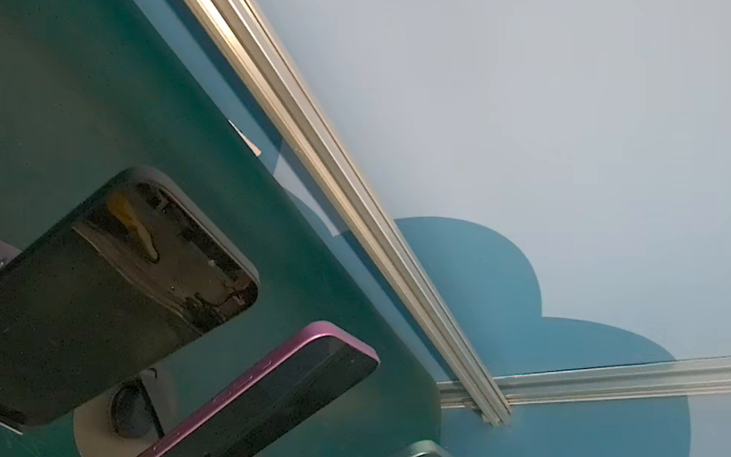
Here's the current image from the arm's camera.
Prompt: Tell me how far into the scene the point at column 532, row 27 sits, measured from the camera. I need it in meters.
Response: 0.430 m

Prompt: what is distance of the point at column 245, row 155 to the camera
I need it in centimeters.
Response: 49.0 cm

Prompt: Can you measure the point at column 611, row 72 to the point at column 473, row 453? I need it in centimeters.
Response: 57.4 cm

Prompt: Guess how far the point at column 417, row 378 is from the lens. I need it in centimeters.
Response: 78.3 cm

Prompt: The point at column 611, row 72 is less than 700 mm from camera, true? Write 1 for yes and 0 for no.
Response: 1

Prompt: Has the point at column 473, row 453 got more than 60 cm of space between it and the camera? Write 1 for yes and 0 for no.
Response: 1

